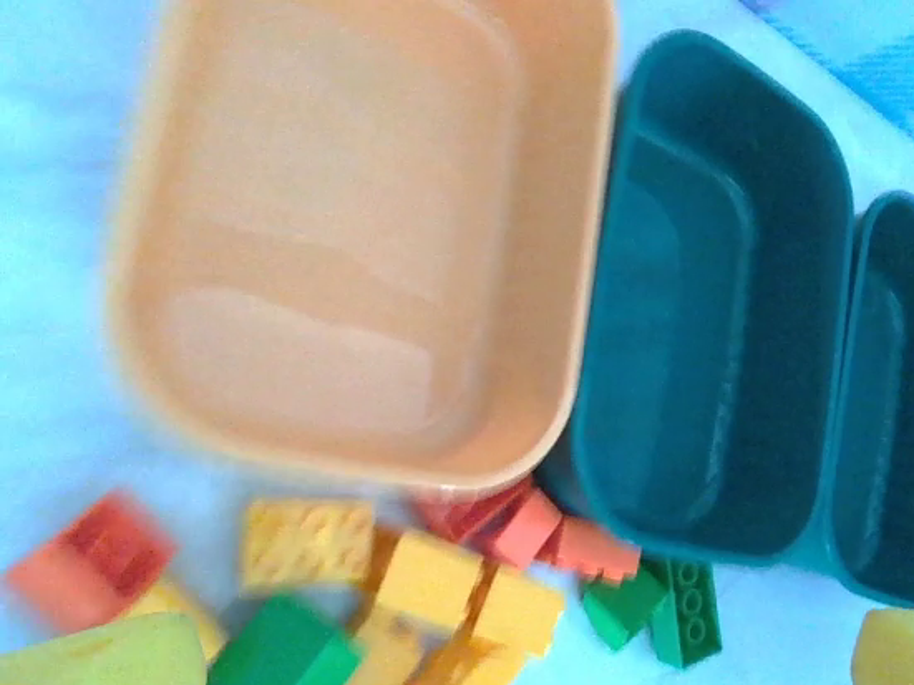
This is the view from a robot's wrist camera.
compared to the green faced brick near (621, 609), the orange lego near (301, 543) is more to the left in this shot.
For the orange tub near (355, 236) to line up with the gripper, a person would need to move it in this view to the right.
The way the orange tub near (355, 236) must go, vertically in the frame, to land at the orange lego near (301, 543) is down.
